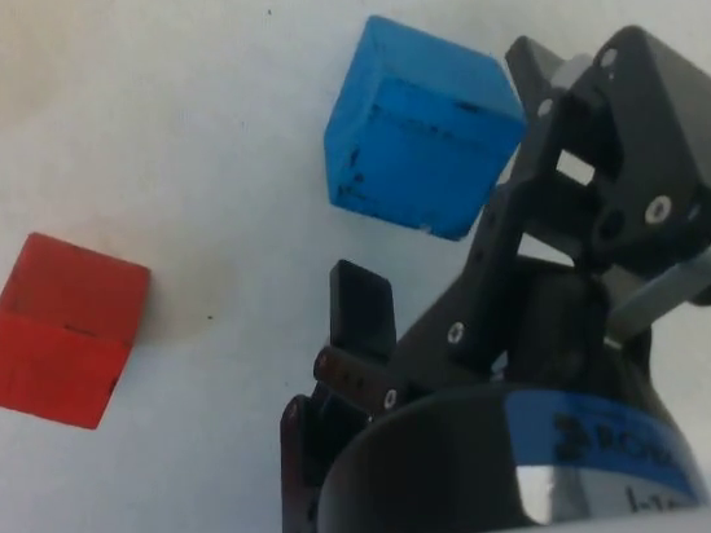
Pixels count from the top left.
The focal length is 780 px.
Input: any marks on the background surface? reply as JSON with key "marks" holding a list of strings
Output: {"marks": ["small dark specks", "faint brownish stains"]}
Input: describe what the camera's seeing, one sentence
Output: A black robot gripper is over a whitish surface, with a scuffed blue cube near its fingers and a red cube off to the left.
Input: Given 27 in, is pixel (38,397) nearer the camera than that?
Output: Yep.
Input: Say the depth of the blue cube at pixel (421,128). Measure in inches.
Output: 9.6
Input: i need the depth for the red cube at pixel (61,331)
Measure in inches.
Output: 11.1
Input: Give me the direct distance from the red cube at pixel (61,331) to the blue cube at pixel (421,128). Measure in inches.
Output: 5.8
